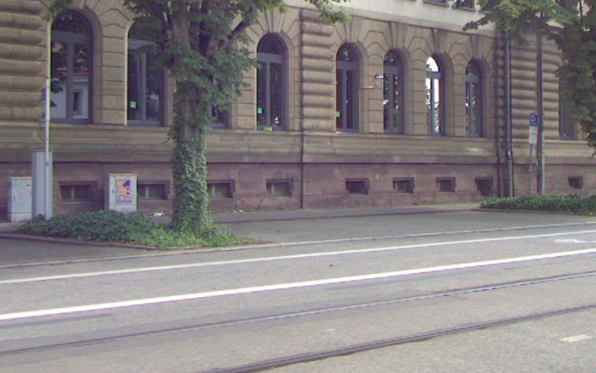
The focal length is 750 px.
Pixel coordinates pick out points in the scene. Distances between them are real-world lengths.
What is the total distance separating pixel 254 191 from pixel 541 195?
978 cm

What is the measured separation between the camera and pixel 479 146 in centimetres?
2994

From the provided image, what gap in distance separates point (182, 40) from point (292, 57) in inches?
388

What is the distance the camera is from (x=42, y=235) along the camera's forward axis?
14.7m

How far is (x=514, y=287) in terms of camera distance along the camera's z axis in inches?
368

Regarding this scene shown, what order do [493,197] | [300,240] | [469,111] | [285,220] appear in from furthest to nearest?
[469,111], [493,197], [285,220], [300,240]

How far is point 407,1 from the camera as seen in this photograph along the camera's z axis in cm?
2729

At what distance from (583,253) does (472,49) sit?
59.0 feet

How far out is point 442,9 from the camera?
28.5m

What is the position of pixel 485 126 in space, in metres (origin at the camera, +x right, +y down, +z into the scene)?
(7.32, -2.30, 30.39)

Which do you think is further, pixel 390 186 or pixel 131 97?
pixel 390 186

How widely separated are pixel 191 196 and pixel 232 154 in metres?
7.35

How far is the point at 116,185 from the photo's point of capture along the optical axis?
63.6 feet

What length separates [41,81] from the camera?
1855cm

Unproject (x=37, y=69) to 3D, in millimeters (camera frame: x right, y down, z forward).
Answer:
(-6713, -2894, 18487)

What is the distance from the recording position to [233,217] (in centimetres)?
1980

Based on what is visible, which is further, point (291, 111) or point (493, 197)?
point (493, 197)

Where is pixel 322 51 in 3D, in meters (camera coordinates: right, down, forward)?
(0.76, -4.28, 24.55)

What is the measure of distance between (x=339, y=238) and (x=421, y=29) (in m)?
14.5

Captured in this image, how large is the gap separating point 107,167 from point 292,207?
592 cm

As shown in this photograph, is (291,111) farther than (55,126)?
Yes

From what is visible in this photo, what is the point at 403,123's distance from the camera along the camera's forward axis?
2757cm

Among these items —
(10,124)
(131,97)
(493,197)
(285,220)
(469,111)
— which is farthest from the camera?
(469,111)
